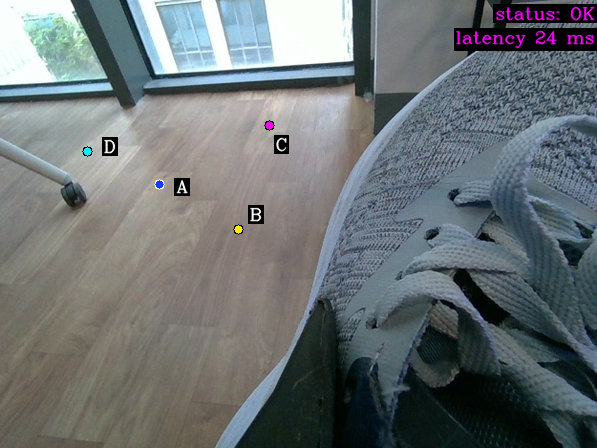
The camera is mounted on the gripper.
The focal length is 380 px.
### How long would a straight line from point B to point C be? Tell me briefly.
~46.0 centimeters

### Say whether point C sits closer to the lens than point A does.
no

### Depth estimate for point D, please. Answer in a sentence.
I'd say 120.6 centimeters.

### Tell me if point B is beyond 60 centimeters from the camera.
yes

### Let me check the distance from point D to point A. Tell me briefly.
36.5 centimeters or so.

